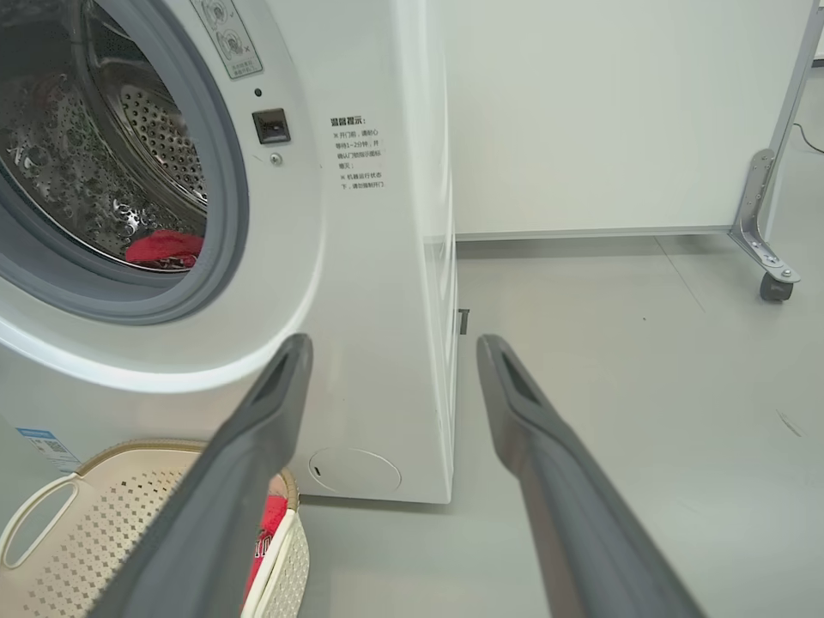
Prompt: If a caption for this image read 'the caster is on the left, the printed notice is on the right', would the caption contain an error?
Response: yes

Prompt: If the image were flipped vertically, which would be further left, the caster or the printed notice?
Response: the printed notice

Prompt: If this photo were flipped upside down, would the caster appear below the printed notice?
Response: no

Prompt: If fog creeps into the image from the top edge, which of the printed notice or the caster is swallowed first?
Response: the printed notice

